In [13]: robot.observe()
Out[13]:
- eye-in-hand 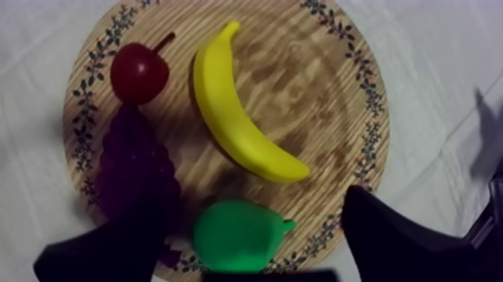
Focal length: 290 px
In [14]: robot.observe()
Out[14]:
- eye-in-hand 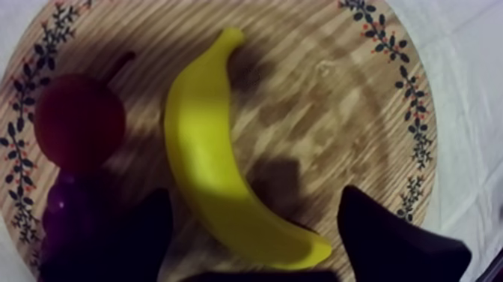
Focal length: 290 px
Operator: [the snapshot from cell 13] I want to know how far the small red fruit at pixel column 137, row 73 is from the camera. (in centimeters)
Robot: 21.2
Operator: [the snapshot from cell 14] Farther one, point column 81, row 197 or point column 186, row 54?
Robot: point column 186, row 54
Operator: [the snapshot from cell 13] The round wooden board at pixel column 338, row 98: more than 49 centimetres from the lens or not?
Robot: Nope.
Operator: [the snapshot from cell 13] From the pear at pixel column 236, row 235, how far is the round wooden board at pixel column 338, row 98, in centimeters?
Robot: 16.9
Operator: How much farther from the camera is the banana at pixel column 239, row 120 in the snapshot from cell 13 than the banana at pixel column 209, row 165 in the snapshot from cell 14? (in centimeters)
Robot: 9.2
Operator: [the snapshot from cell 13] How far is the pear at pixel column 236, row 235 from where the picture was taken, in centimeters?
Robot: 21.9
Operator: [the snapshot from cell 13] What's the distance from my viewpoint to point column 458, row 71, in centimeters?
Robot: 33.1
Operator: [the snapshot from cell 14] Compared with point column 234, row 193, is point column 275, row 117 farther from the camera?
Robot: Yep.
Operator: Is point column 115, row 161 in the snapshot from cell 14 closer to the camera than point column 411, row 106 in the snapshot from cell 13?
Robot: Yep.
